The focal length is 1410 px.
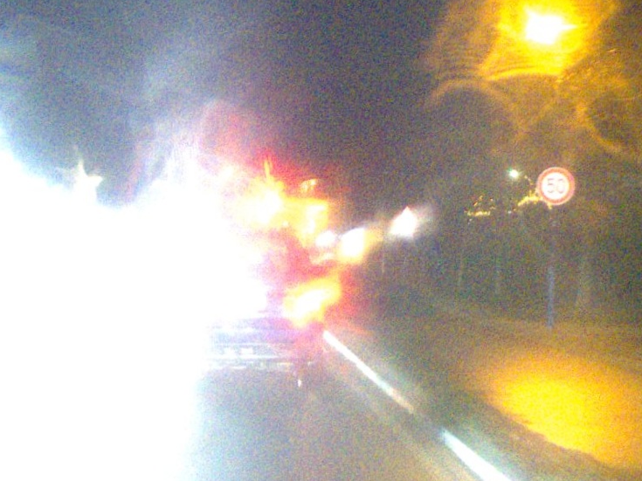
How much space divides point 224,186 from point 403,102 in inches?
2005

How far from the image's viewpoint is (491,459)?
9.60 m

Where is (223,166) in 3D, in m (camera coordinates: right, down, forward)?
(-0.96, -0.70, 13.83)

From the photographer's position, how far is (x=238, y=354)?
538 inches

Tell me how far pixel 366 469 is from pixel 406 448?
122 cm

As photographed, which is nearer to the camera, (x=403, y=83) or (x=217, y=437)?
(x=217, y=437)

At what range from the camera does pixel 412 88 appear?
6433cm

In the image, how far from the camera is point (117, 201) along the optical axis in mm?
13596

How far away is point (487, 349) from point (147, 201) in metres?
11.6

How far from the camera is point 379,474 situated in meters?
9.61

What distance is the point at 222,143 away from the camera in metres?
13.7

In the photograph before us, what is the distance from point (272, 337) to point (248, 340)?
0.77 feet

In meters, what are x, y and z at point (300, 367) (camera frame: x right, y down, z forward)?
(-0.20, 1.19, 13.82)

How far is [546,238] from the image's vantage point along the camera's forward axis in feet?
78.7

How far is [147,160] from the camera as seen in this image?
1352 centimetres

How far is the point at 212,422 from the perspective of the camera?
471 inches

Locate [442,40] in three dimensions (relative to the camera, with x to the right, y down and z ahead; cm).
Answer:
(205, -323, 2401)

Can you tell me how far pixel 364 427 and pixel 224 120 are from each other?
11.4 ft

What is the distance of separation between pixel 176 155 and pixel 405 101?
51.0 metres
